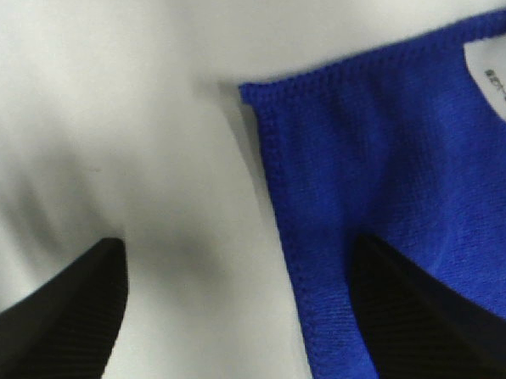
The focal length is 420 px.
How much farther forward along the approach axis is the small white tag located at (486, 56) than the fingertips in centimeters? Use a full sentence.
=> The along-axis distance from the fingertips to the small white tag located at (486, 56) works out to 1.0 cm.
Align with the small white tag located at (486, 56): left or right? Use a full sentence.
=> To center on the small white tag located at (486, 56), the arm must translate right.
